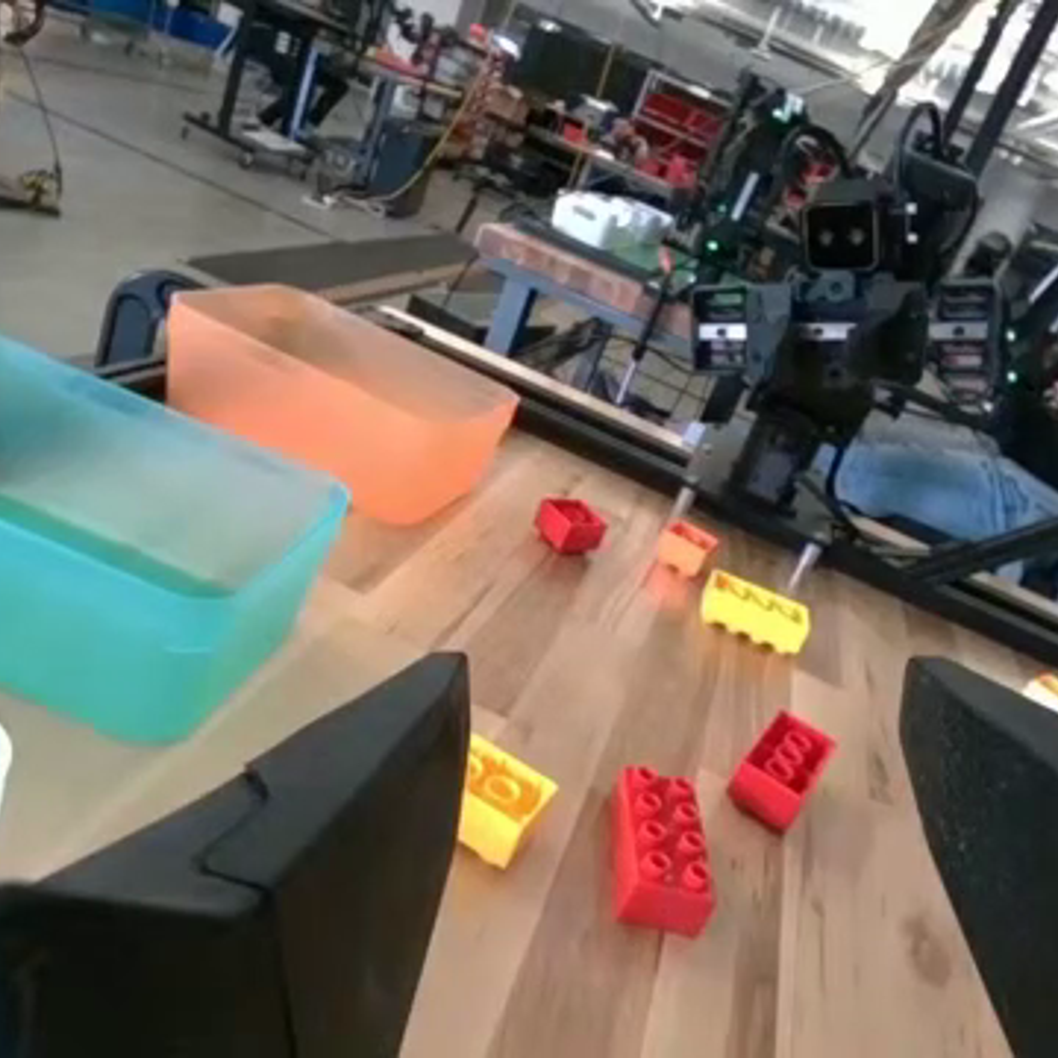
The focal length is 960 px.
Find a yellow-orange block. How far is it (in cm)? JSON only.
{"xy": [509, 792], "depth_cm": 34.3}
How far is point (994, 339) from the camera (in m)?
0.560
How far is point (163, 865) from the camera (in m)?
0.060
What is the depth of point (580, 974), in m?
0.309
